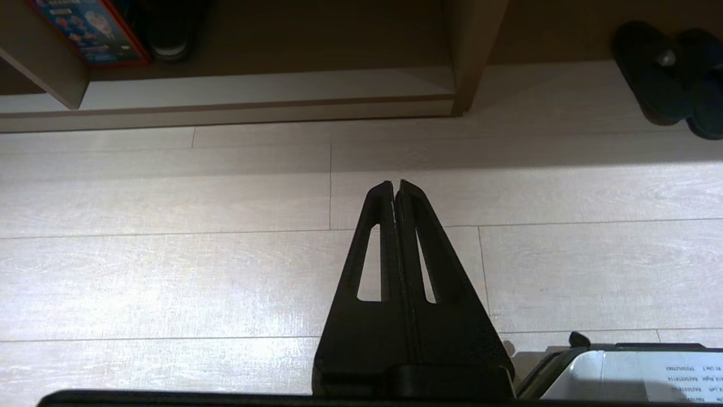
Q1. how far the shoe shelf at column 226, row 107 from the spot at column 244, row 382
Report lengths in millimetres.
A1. 524 mm

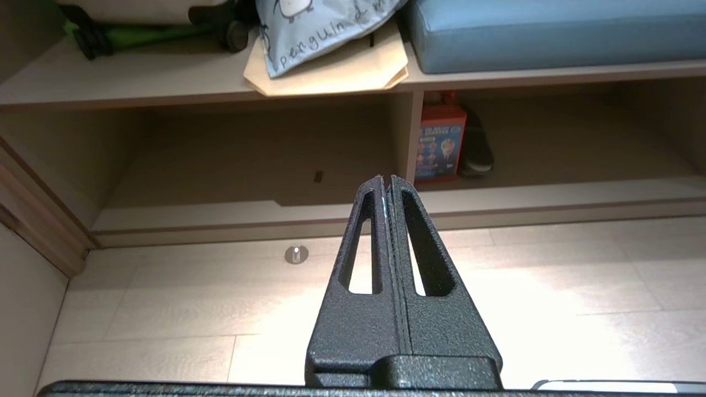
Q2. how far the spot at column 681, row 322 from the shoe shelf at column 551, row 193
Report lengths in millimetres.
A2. 368 mm

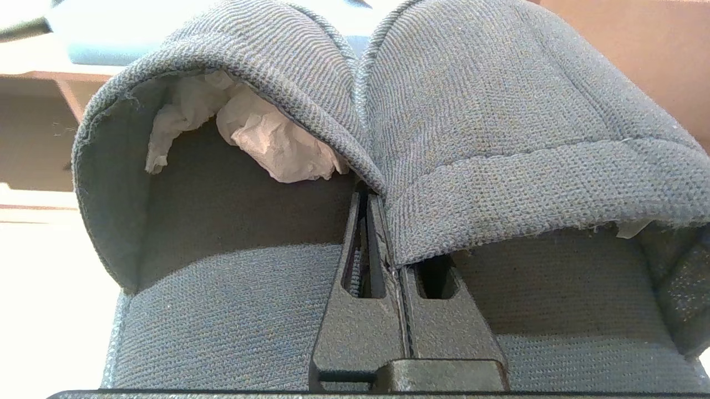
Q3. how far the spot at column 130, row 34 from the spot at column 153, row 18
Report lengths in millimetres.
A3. 52 mm

